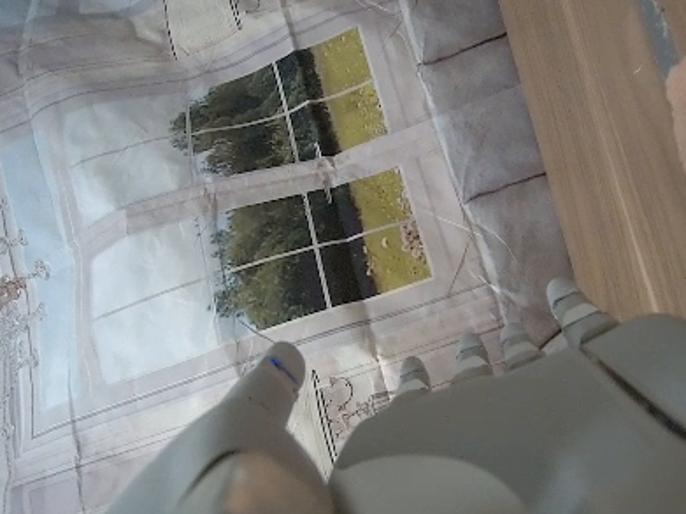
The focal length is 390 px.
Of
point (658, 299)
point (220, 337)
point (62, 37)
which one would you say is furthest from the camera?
point (62, 37)

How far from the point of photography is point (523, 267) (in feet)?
1.436

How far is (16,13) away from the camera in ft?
2.364

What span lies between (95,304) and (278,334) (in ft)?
0.790

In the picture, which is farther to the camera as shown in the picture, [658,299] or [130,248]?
[130,248]

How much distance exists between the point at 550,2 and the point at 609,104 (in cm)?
12.8

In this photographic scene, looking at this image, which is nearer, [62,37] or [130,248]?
[130,248]

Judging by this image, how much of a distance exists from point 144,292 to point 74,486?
23.2 centimetres

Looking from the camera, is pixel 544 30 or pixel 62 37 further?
pixel 62 37

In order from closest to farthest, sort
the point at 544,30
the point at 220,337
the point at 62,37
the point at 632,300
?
the point at 632,300 → the point at 544,30 → the point at 220,337 → the point at 62,37

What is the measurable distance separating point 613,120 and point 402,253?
0.257 metres

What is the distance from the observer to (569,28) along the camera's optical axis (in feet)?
1.022

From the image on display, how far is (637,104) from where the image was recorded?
234mm

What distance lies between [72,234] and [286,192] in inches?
11.34

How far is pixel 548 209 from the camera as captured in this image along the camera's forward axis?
0.446m

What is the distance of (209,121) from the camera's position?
582 millimetres

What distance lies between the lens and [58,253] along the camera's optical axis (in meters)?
0.601

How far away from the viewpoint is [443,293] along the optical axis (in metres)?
0.448

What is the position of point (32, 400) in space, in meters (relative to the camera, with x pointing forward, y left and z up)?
(0.589, 0.398, -0.178)

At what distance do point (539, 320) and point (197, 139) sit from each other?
489mm

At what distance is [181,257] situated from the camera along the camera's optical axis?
51.4cm

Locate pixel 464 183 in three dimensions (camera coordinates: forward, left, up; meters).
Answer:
(0.477, -0.154, 0.085)

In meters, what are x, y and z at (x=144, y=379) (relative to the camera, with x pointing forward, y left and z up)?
(0.505, 0.227, -0.136)
